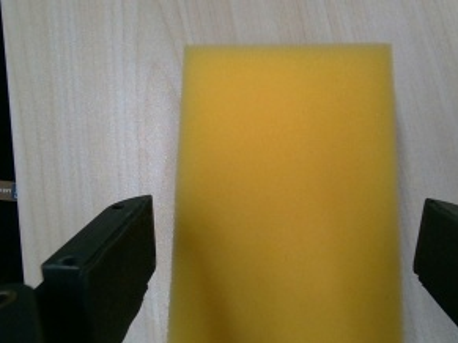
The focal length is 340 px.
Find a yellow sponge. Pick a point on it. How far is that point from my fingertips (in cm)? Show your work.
Where the fingertips would meet: pixel (278, 208), depth ≈ 11.2 cm
Yellow sponge: pixel (285, 288), depth ≈ 10.2 cm
Ahead = object depth - fingertip depth = 10.2 - 11.2 = -1.0 cm
Right of the fingertips ≈ 0.1 cm
Down from the fingertips ≈ 2.3 cm
Straight-line distance = √(ahead² + right² + down²) = √((-1.0)² + 0.1² + 2.3²) = 2.5 cm
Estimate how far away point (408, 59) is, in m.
0.14
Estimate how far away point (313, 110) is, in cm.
10.9
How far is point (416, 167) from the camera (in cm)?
13.8
